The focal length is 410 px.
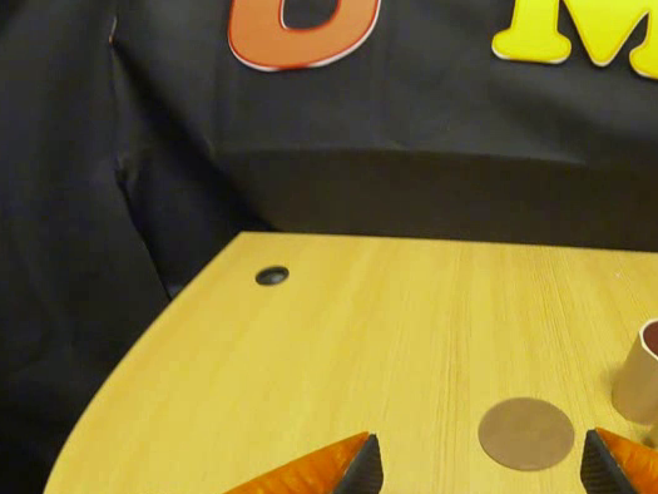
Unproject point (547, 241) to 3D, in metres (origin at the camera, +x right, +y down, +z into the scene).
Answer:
(0.352, -0.015, 0.583)

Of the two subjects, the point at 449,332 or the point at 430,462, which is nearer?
the point at 430,462

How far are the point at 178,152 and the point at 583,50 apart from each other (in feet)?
2.335

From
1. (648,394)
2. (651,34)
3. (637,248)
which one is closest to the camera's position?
(648,394)

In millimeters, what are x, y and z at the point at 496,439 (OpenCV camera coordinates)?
(130, 186, 281)

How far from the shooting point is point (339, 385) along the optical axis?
1.217 ft

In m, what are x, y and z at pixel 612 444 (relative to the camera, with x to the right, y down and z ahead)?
(0.091, 0.079, 0.096)

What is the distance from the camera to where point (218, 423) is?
0.351 meters

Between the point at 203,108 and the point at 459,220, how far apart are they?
1.684ft

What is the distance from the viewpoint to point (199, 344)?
471 millimetres

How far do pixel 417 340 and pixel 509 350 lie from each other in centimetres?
10.0

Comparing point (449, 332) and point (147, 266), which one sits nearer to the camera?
point (449, 332)

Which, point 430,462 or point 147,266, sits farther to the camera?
point 147,266

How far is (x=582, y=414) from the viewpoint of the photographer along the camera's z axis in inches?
10.98

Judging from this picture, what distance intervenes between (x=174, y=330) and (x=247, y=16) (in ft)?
1.820

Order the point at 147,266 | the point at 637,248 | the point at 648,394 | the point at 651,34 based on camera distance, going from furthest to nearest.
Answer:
1. the point at 147,266
2. the point at 637,248
3. the point at 651,34
4. the point at 648,394

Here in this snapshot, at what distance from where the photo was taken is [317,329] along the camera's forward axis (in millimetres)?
460

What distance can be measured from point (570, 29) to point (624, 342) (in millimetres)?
487

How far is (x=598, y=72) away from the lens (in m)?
0.422

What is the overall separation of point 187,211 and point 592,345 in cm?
76.3

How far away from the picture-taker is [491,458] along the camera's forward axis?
10.49 inches

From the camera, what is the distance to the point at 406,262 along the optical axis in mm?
578

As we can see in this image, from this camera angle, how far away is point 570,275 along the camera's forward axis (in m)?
0.479
